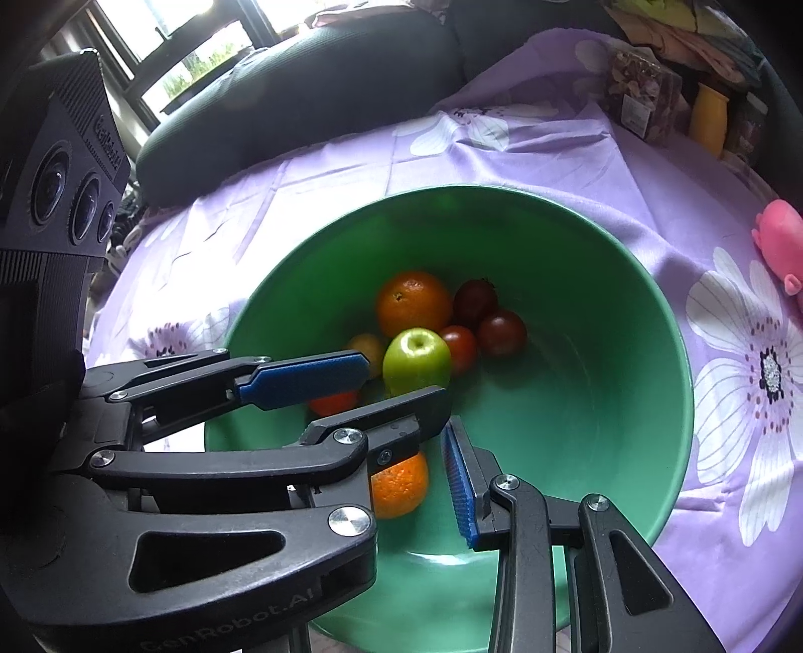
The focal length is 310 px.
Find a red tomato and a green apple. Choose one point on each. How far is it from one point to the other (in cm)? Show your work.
Red tomato: pixel (458, 338), depth ≈ 16.0 cm
Green apple: pixel (416, 361), depth ≈ 13.0 cm
Gap across the image ≈ 2.6 cm
Depth gap = 16.0 - 13.0 = 3.0 cm
Straight-line distance = √(gap across the image² + depth gap²) = √(2.6² + 3.0²) = 4.0 cm
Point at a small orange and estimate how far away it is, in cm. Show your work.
Pixel: (411, 300)
Opposite edges: (375, 307), (451, 298)
Apparent size = √((451 - 375)² + (307 - 298)²) = 77 px
Actual size ≈ 4.2 cm
Depth = focal length × actual size / apparent size = 310 × 4.2 / 77 = 16.9 cm
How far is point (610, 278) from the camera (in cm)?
10.8
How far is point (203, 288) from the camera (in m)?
0.266
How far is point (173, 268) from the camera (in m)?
0.321
